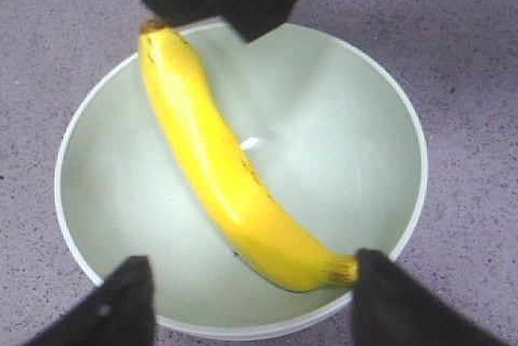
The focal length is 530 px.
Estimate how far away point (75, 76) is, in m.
0.44
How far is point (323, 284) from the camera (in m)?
0.28
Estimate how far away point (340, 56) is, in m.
0.32
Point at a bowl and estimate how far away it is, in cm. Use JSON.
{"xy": [327, 127], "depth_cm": 34.6}
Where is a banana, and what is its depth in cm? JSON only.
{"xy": [263, 233], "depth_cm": 27.8}
